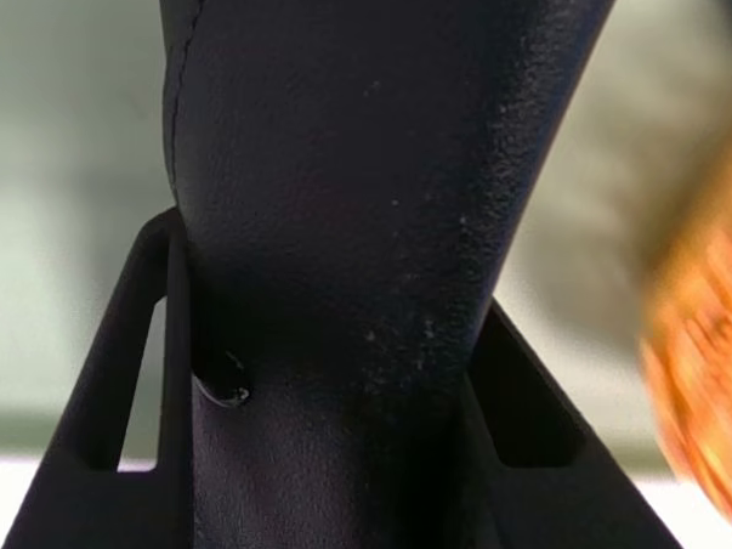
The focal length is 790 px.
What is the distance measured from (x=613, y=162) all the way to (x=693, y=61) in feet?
0.095

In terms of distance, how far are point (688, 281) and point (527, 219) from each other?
0.140 ft

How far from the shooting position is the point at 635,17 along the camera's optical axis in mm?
192

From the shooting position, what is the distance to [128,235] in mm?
177

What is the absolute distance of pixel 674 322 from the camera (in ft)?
0.703

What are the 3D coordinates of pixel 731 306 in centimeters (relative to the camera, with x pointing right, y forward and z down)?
(9.0, 21.5, 0.8)

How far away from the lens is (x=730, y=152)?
0.214 metres

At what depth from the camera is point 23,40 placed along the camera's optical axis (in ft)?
0.506

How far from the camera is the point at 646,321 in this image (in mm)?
227

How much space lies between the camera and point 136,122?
0.168 m

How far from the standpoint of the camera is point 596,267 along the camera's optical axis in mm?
217

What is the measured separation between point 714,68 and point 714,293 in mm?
55

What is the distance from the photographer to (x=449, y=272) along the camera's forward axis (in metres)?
0.082

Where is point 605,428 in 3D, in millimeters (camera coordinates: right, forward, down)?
(66, 239, 44)

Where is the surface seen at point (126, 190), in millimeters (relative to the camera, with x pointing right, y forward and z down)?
(-55, 173, -19)

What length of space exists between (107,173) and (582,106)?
113 mm
